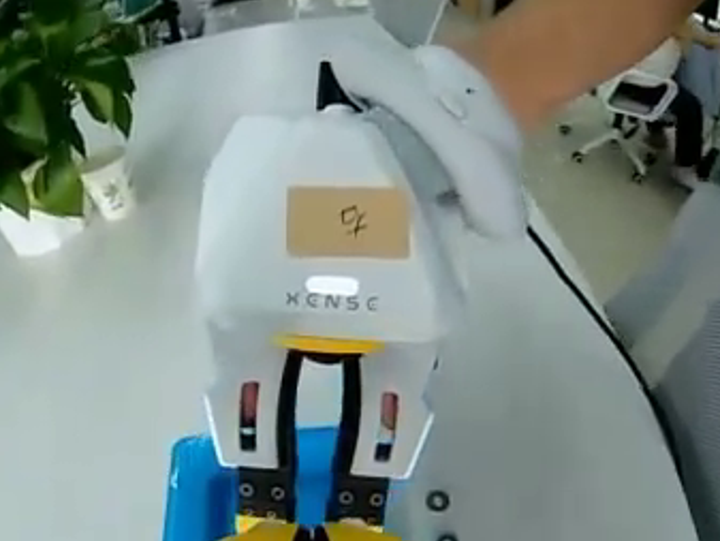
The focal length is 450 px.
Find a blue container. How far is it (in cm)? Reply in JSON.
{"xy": [201, 490], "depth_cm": 28.2}
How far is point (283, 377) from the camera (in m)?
0.161
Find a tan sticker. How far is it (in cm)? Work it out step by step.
Location: (330, 221)
Edges: (287, 222), (409, 222)
Size in pixels = 409 - 287 = 122 px
True size ≈ 2.5 cm
Distance from the camera = focal length · true size / size in pixels = 450 · 2.5 / 122 = 9.2 cm
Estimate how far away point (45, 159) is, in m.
0.398
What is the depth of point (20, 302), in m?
0.468
